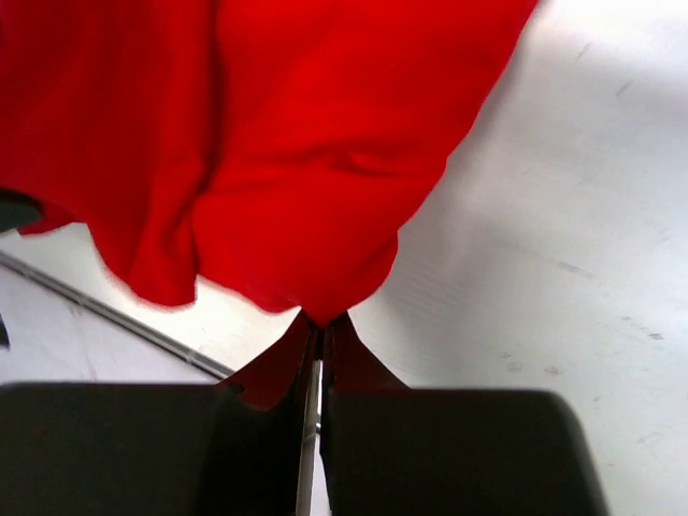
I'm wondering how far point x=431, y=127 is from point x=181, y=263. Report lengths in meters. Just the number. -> 0.114
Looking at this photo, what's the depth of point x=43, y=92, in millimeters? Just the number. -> 138
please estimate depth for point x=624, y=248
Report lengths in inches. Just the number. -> 5.8
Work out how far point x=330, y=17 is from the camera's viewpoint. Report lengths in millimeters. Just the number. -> 132
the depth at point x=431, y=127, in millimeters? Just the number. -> 136
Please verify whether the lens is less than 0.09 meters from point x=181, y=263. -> No.
